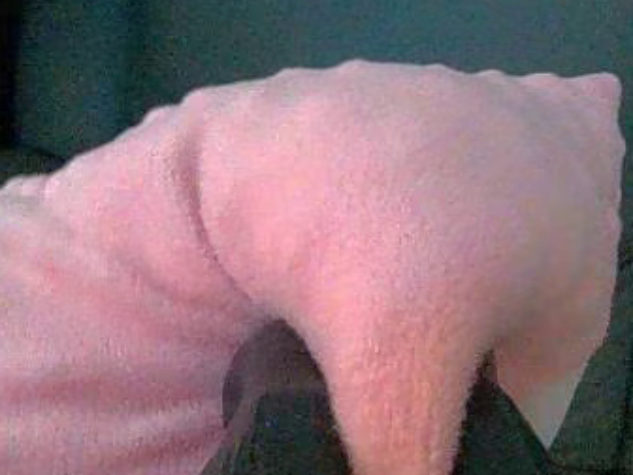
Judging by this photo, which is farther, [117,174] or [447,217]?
[117,174]

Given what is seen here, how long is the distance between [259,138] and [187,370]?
0.114ft

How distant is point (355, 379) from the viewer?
7.1cm

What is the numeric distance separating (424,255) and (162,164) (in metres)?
0.054

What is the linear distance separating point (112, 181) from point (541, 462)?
0.279 ft

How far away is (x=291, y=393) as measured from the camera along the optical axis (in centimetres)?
7.1

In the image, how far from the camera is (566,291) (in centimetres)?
10.0

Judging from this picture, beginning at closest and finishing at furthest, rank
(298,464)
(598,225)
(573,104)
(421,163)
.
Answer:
(298,464), (421,163), (598,225), (573,104)

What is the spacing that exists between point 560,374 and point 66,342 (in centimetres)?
7.4

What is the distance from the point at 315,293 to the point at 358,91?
0.031 m

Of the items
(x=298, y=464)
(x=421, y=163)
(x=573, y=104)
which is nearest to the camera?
(x=298, y=464)

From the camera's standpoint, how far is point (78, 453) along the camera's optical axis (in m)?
0.101

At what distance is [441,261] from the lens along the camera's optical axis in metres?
0.076

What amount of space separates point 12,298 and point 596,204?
0.093 metres

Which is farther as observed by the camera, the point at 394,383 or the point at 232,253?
the point at 232,253

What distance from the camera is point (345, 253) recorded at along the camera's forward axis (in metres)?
0.081

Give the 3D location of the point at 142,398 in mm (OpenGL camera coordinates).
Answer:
(-25, -23, -108)

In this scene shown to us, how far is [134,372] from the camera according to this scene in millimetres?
110

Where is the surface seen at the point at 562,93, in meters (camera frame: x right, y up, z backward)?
(0.043, 0.025, -0.137)

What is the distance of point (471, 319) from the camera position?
74 mm

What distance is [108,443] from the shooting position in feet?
0.337

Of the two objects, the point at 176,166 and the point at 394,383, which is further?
the point at 176,166

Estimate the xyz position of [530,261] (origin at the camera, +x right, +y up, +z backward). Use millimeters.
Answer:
(24, -3, -85)
